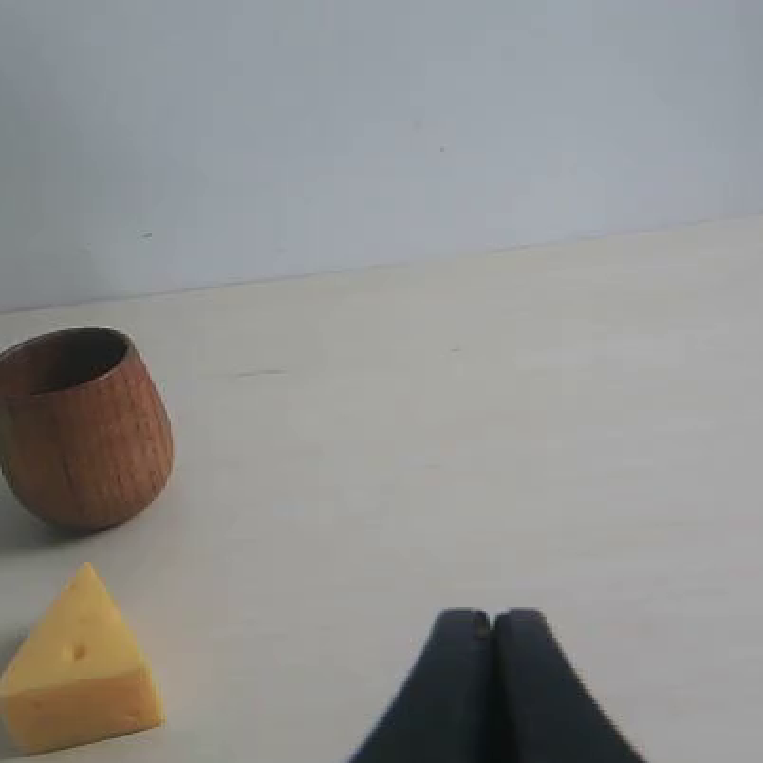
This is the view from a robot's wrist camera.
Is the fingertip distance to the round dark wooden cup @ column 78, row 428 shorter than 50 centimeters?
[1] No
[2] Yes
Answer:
[2]
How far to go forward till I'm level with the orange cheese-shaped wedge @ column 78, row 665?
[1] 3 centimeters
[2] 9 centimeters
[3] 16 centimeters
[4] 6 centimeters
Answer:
[3]
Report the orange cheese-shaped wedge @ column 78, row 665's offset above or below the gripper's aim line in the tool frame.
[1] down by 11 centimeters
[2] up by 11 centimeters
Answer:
[1]
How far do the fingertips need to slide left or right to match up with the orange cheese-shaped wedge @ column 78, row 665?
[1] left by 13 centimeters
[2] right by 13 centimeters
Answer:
[1]
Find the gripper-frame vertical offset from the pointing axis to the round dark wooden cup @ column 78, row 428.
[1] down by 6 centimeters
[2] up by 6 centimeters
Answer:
[1]
